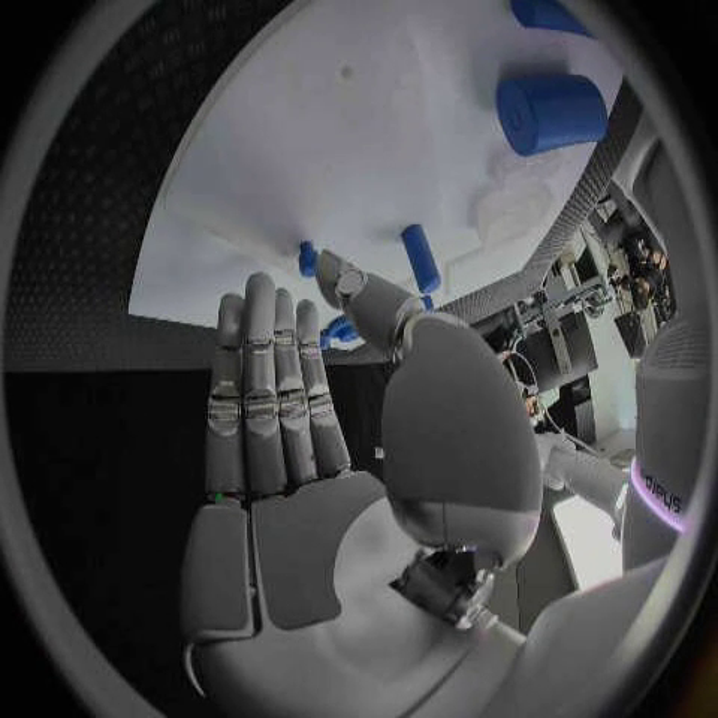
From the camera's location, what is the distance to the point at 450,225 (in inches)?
5.74

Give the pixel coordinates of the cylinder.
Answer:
(551, 112)

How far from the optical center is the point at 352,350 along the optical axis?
0.480m

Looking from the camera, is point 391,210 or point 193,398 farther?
point 193,398

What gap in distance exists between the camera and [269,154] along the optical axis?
6.6cm

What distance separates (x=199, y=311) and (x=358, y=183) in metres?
0.152

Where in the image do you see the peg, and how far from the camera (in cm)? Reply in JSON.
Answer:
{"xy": [421, 256], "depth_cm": 12.0}

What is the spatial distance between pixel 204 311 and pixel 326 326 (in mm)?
160

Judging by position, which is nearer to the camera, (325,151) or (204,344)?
(325,151)

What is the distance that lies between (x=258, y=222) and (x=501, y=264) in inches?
12.26

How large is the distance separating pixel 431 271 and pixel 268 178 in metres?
0.102

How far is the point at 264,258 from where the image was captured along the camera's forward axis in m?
0.120

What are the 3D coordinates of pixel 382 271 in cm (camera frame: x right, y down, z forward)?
(2.7, -6.6, 18.3)

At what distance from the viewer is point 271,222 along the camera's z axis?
0.098 metres

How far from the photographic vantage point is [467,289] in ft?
1.006

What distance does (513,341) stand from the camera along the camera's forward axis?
996 mm

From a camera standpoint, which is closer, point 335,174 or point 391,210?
point 335,174

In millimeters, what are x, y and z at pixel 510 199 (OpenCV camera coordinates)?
(134, -108, 119)

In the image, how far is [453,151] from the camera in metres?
0.084
